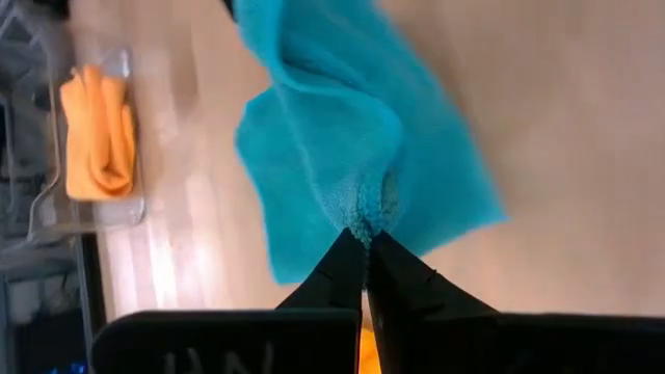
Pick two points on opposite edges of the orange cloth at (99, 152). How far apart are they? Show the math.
Physical span: about 16.7 cm
Endpoints: (94, 66), (103, 200)
Span in pixels = sqrt((103 - 94)^2 + (200 - 66)^2) = 134 px
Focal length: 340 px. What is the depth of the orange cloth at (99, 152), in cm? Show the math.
Depth = focal length * physical span / span in pixels = 340 * 16.7 / 134 = 42.4 cm
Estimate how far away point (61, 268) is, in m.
2.618
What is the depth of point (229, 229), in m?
0.310
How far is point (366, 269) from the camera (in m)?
0.085
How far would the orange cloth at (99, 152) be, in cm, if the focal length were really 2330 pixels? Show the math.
Depth = focal length * physical span / span in pixels = 2330 * 16.7 / 134 = 290.4 cm
